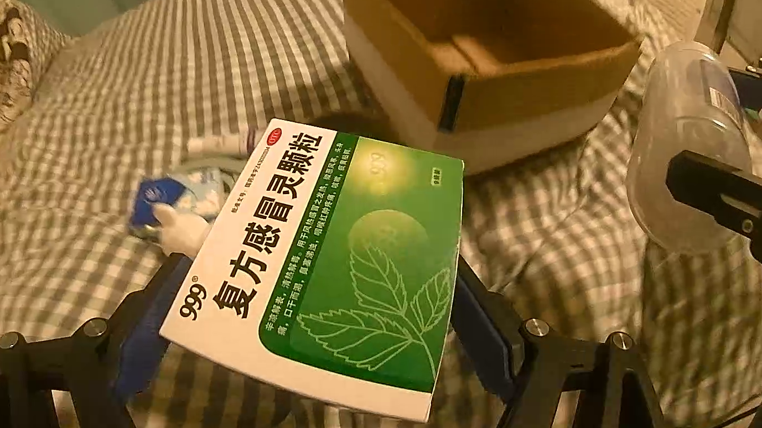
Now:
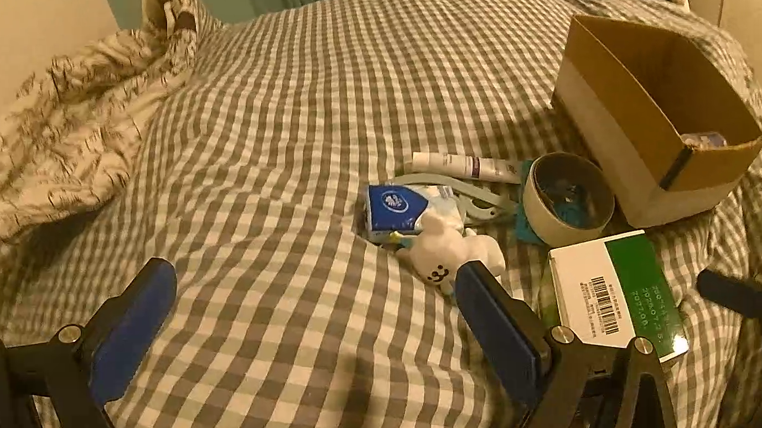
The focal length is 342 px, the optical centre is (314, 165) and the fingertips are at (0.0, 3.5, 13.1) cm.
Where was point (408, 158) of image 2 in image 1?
[191, 146]
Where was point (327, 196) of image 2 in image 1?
[112, 198]
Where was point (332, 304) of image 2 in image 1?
[72, 301]
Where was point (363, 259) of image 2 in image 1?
[113, 256]
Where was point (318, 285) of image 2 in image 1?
[65, 285]
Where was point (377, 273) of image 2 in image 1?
[122, 268]
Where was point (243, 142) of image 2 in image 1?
[56, 160]
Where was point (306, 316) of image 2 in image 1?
[49, 312]
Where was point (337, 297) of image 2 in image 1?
[77, 294]
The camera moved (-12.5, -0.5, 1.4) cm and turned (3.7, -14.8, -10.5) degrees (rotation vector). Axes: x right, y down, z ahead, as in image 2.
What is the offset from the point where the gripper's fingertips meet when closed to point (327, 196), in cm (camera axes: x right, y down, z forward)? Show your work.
Same point in image 1: (112, 198)
Lens distortion: too large to triangulate
Depth ~ 29.6 cm
Right of the camera = (x - centre x) * depth / focal length = (327 - 314) * 29.6 / 342 = 1.1 cm
Down from the camera = (y - centre y) * depth / focal length = (196 - 165) * 29.6 / 342 = 2.7 cm
From the fingertips = (right, down, depth) - fingertips = (1.1, 2.7, 29.6) - (0.0, 3.5, 13.1) = (1.1, -0.8, 16.5) cm
Would the fingertips close on that exact spot? no
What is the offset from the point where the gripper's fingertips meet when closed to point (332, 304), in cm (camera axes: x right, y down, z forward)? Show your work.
Same point in image 1: (72, 301)
Lens distortion: too large to triangulate
Depth ~ 17.2 cm
Right of the camera ~ 1.0 cm
Down from the camera ~ 7.4 cm
From the fingertips = (right, down, depth) - fingertips = (1.0, 7.4, 17.2) - (0.0, 3.5, 13.1) = (1.0, 3.9, 4.1) cm
Would the fingertips close on that exact spot? no
